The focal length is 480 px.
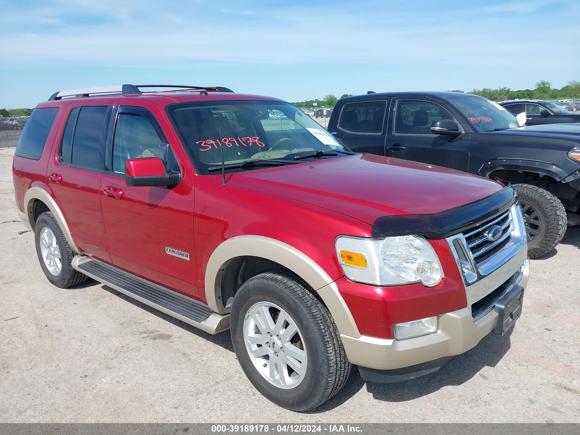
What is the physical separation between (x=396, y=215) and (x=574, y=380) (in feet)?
5.68

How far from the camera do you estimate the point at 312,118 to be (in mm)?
4461

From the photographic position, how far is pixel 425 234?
2443 mm

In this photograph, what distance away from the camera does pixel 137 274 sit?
3887 mm

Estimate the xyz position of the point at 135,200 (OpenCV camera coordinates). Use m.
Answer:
(-1.15, -0.13, 3.58)

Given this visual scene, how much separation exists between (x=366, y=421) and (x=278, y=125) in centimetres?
238

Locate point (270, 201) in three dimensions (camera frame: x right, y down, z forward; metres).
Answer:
(-0.11, -0.09, 2.78)

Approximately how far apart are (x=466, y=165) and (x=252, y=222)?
396 cm

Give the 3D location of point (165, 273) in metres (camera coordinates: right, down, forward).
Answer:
(-0.91, 0.41, 3.53)

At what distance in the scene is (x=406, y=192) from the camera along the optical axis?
9.32 ft

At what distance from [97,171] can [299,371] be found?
2479 millimetres

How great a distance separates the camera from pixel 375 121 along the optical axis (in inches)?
269

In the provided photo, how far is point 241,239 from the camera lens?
2.84m

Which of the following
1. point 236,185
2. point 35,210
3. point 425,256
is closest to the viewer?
point 425,256

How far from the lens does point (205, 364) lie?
3.44m

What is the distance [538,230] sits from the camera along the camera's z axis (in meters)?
5.25

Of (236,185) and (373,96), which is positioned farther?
(373,96)

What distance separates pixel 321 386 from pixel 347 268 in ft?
2.25

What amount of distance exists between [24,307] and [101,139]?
6.09 feet

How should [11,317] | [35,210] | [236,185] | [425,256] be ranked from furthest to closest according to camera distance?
[35,210] > [11,317] > [236,185] > [425,256]

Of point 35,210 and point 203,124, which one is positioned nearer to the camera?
point 203,124

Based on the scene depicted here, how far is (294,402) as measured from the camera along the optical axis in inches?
109

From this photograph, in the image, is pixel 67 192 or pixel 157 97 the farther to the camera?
pixel 67 192
